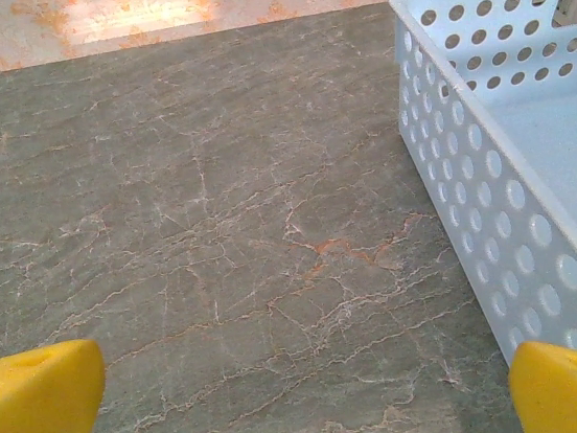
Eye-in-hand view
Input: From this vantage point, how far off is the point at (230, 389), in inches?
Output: 6.7 in
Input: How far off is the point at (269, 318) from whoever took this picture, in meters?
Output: 0.188 m
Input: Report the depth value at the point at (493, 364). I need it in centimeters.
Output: 16.0 cm
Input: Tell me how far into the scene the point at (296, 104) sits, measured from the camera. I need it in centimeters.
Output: 28.7 cm
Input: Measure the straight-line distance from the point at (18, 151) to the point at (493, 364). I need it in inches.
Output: 12.9 in
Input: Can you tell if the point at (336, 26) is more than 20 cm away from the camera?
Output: yep
